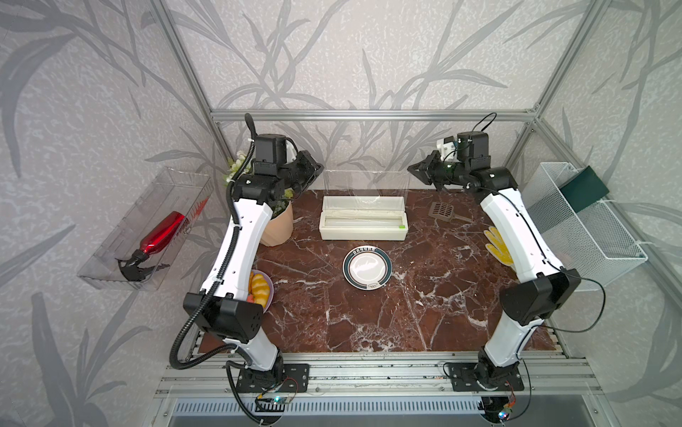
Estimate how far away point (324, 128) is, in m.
1.027
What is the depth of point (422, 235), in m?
1.081
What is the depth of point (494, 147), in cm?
109.8
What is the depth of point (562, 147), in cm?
84.7
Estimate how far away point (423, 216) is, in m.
1.143
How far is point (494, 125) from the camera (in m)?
1.025
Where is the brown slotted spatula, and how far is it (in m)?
(443, 211), 1.128 m
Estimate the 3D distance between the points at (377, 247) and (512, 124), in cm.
71.0
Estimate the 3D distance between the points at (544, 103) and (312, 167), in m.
0.852
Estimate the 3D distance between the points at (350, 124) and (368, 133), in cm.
8.5
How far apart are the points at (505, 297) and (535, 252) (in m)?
0.111
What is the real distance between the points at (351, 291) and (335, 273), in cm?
9.6
